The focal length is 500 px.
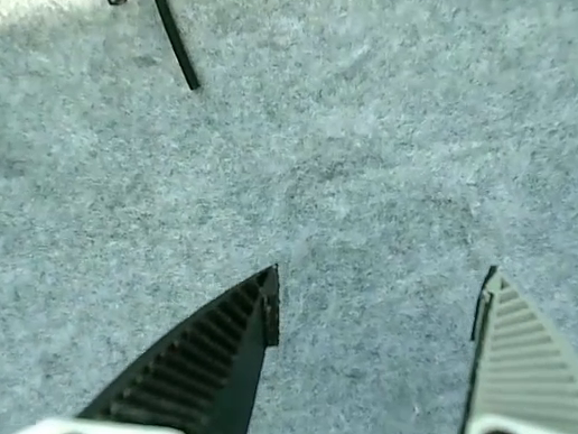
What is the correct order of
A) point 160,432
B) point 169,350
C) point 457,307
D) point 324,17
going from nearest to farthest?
point 160,432
point 169,350
point 324,17
point 457,307

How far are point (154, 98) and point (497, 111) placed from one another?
0.113 m

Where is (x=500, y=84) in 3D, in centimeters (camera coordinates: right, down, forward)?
(6.9, -4.3, 16.2)

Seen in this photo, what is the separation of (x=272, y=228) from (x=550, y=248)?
10.0 cm

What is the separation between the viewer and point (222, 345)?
103mm

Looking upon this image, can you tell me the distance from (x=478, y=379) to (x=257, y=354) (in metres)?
0.050

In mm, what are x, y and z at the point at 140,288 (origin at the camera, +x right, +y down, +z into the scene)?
(-54, 26, 187)

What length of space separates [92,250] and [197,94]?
68mm

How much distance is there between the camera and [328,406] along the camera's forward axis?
0.658 feet

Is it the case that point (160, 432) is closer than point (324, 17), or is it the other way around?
point (160, 432)

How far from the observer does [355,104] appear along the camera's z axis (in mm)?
166

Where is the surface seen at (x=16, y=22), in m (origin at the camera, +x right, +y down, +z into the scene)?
(-0.085, -0.060, 0.160)

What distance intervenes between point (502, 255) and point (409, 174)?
4.6cm

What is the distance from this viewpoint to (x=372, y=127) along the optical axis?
6.59 inches

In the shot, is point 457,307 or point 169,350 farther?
point 457,307

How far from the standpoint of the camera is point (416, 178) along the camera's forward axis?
173mm

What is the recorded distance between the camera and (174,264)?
184 mm

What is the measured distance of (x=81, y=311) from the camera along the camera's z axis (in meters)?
0.190

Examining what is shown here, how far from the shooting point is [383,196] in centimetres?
17.5

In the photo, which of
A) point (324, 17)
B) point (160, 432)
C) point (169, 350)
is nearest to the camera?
point (160, 432)

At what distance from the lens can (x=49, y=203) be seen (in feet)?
0.583

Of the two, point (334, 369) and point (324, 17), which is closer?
point (324, 17)

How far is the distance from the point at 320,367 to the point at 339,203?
0.066m
